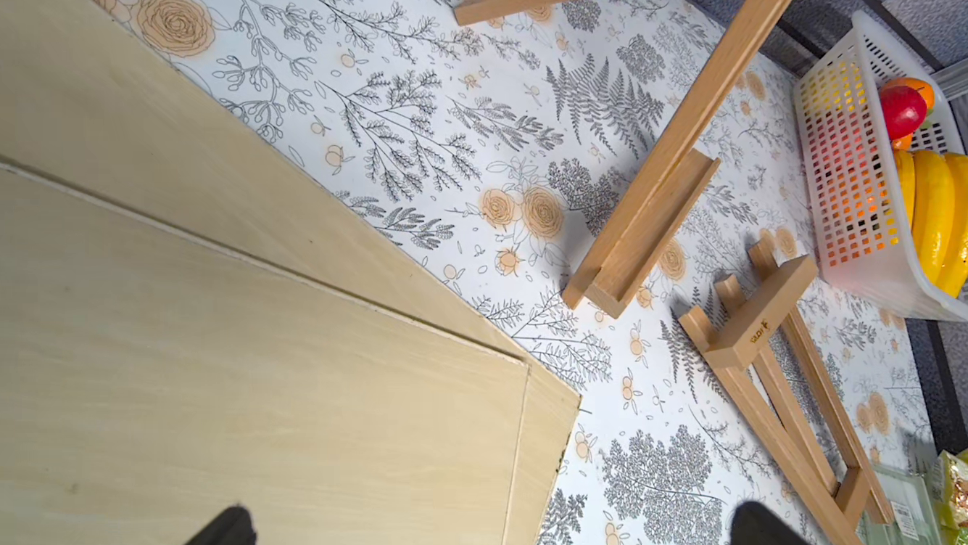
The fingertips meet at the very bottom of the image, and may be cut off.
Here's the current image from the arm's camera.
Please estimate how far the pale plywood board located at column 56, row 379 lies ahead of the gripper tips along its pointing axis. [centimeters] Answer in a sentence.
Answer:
To be level with the pale plywood board located at column 56, row 379, the gripper must still advance 9.5 centimeters.
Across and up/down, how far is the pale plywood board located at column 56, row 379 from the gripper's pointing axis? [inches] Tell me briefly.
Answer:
Go 7.0 inches left and 1.9 inches down.
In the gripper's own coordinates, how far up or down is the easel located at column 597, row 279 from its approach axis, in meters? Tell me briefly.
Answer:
Move the gripper 0.081 meters down.
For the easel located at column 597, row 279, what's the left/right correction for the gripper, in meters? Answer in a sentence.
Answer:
Taken left-right from the claw, the easel located at column 597, row 279 is located 0.076 meters right.
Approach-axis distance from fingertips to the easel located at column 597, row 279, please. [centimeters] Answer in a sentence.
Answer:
The along-axis distance from the fingertips to the easel located at column 597, row 279 works out to 22.8 centimeters.
